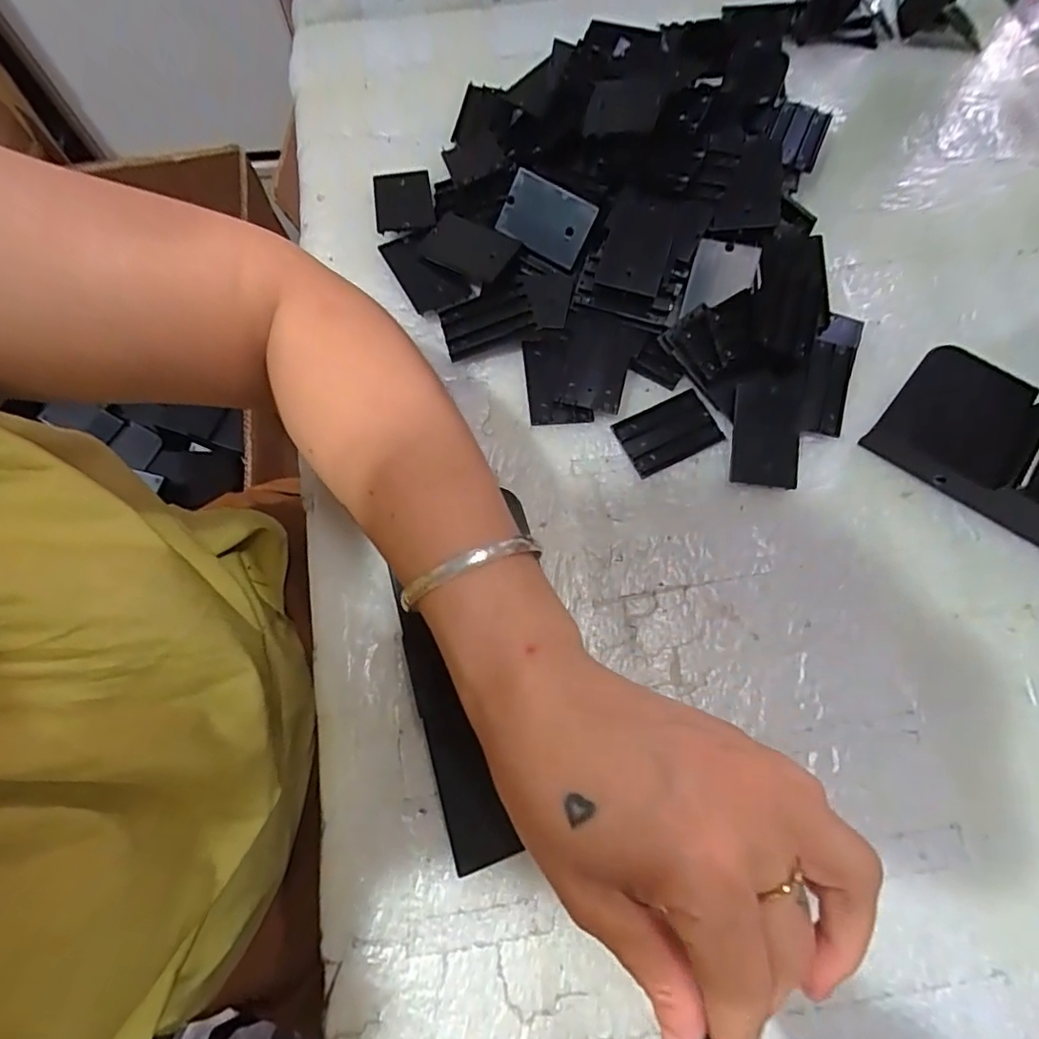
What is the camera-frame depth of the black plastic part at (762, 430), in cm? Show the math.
Opposite edges: (769, 374), (762, 486)
Real size parallel to the image plane ≈ 6.1 cm
Size in pixels = √((769 − 762)² + (486 − 374)²) = 112 px
Focal length ≈ 580 px
Depth = focal length × real size / size in pixels = 580 × 6.1 / 112 = 31.6 cm
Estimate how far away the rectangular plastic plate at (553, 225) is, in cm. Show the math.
Opposite edges: (506, 198), (585, 240)
Real size parallel to the image plane ≈ 5.3 cm
Size in pixels = √((585 − 506)² + (240 − 198)²) = 89 px
Depth = focal length × real size / size in pixels = 580 × 5.3 / 89 = 34.5 cm
